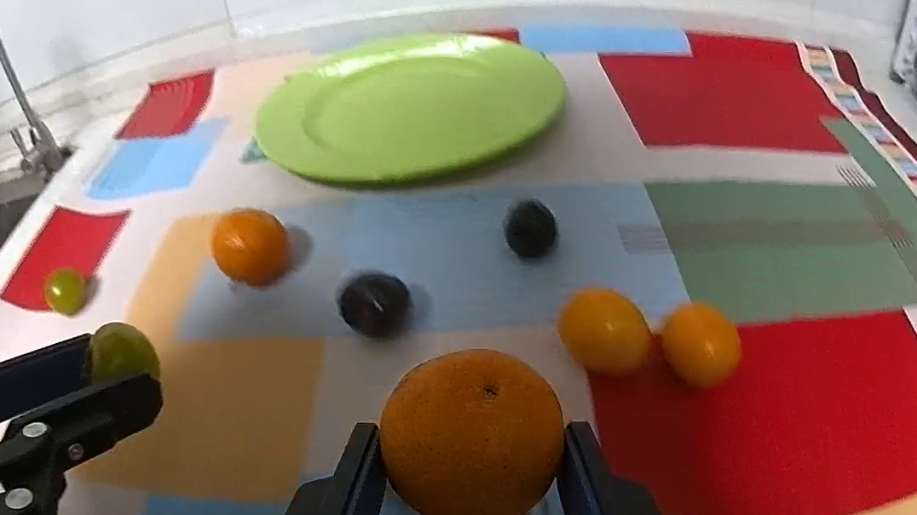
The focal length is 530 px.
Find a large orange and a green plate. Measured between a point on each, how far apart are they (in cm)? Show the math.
Large orange: at (470, 426), depth ≈ 10.1 cm
Green plate: at (409, 107), depth ≈ 35.8 cm
Offset in the image plane ≈ 16.6 cm
Depth offset = 35.8 - 10.1 = 25.7 cm
Total distance = √(offset in the image plane² + depth offset²) = √(16.6² + 25.7²) = 30.6 cm
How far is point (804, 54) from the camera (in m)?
0.398
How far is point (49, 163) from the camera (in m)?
0.403
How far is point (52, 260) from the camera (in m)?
0.279
